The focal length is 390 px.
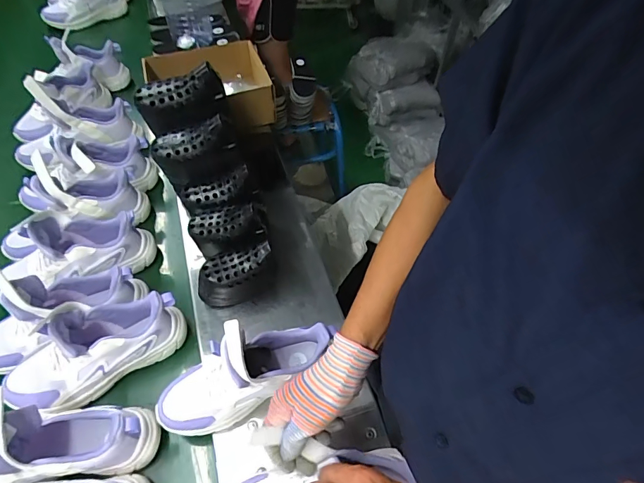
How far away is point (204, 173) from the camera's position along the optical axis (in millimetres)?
724

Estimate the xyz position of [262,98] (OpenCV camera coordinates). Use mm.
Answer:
(-134, -323, 887)

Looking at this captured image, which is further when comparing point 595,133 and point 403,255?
point 403,255

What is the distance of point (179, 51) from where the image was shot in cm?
97.1

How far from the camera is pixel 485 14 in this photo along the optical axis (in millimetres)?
1356

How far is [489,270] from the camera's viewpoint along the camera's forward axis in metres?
0.270

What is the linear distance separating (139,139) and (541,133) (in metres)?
0.769

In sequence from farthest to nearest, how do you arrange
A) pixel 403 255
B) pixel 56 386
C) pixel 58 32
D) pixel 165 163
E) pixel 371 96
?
pixel 371 96 → pixel 58 32 → pixel 165 163 → pixel 56 386 → pixel 403 255

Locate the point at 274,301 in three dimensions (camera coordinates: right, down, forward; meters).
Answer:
(-0.081, 0.103, 0.674)

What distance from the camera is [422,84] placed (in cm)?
188.8

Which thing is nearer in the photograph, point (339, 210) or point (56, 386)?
point (56, 386)

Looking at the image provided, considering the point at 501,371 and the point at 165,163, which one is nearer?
the point at 501,371

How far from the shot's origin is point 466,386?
293 millimetres

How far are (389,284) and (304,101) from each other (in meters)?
0.865

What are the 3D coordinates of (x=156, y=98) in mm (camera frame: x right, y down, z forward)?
(-293, -254, 698)

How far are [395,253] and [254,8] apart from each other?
1.386 metres

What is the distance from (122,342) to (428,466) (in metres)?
0.444

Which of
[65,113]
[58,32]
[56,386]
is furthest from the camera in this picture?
[58,32]

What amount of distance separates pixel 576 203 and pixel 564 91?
0.207ft

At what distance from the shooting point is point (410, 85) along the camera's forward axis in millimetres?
1871

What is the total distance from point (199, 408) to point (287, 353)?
14.1 centimetres

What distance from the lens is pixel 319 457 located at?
43.9cm

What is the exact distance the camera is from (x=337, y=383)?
405 mm
